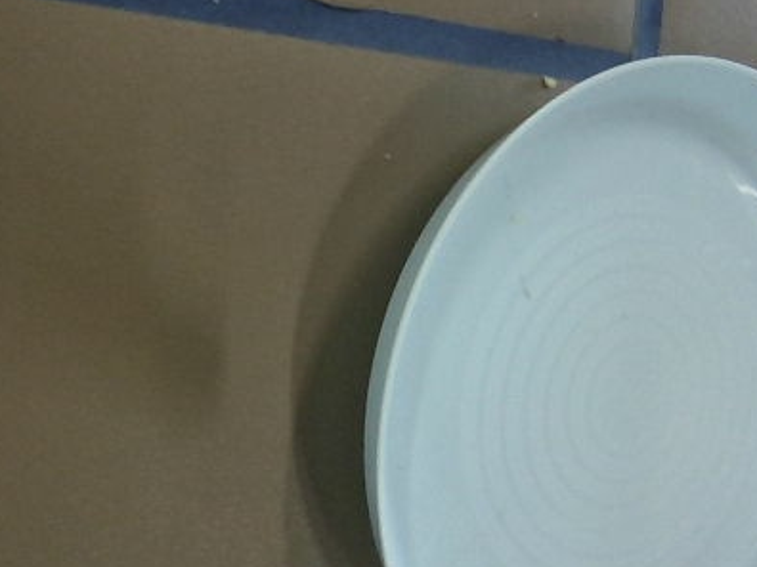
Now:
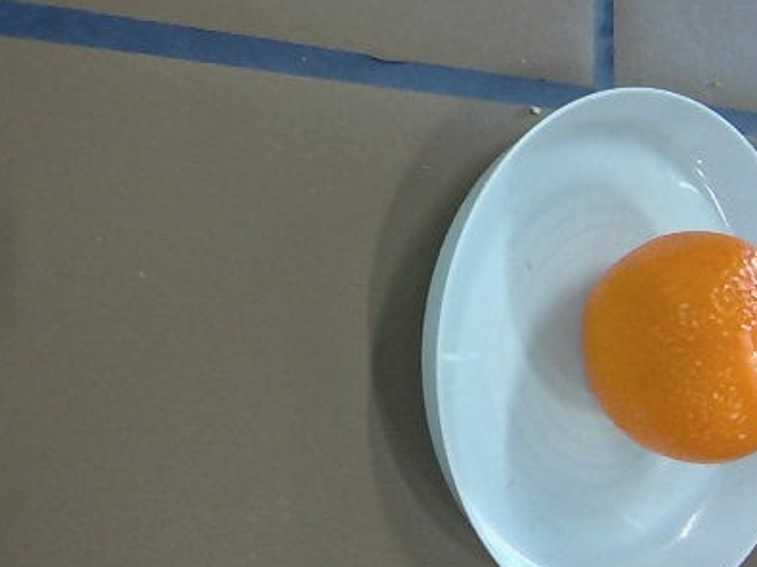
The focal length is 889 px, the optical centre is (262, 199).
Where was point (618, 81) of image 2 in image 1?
[665, 46]
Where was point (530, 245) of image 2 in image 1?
[529, 266]
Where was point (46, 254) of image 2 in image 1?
out of view
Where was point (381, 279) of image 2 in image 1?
[315, 310]
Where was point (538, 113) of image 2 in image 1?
[552, 86]
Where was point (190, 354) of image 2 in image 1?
[23, 414]
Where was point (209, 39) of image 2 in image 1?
out of view
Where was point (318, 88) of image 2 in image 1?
[234, 42]
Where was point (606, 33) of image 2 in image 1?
out of view
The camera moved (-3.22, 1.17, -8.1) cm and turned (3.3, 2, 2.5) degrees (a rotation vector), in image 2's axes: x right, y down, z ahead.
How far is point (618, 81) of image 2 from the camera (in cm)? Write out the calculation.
Same point in image 1: (665, 46)
Lens distortion: small
Corrected for the turn = (665, 46) rotated by (-3.3, -2, -2.5) degrees = (619, 84)
Shift in y = 84 − 81 = 3 px, too small to triangulate
Depth ≈ 33.8 cm
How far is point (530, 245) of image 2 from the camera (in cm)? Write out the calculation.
Same point in image 1: (529, 266)
Lens distortion: small
Corrected for the turn = (529, 266) rotated by (-3.3, -2, -2.5) degrees = (501, 306)
Shift in y = 306 − 245 = 61 px
Pixels from centre = 306 − 199 = 107 px
Depth = (focal length × move down − pixels from centre × move ahead) / shift = (889 × 1.17 − 107 × (-8.1)) / 61 = (1040.13 − (-866.7)) / 61 = 1906.83 / 61 = 31.3 cm
